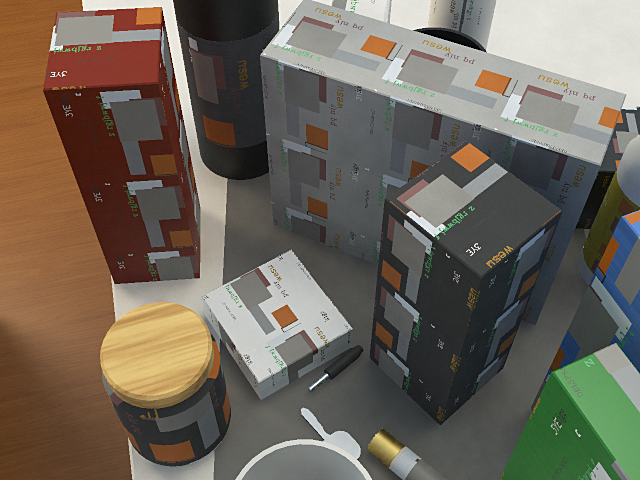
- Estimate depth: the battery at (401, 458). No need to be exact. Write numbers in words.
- Twenty-one inches.
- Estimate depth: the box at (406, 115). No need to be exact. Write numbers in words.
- Twenty inches.
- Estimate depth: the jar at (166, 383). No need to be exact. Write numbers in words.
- Nineteen inches.
